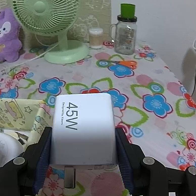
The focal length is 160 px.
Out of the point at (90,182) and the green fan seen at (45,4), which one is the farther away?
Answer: the green fan seen at (45,4)
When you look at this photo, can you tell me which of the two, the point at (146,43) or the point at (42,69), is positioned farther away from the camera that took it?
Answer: the point at (146,43)
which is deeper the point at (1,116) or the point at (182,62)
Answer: the point at (182,62)
